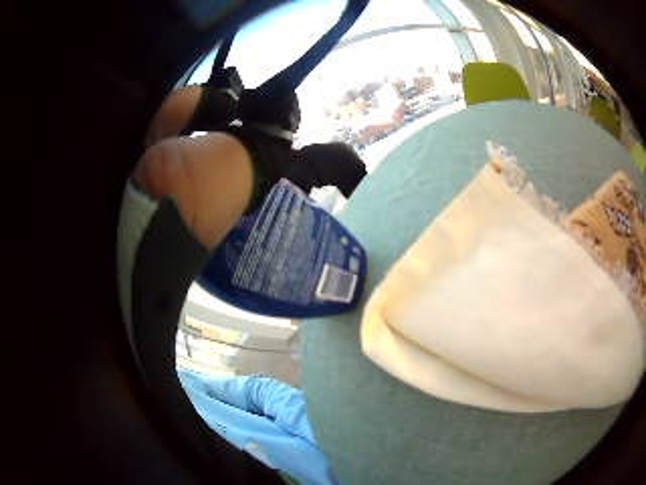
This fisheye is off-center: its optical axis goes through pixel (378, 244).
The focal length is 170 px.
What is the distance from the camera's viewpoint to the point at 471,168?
0.171 m
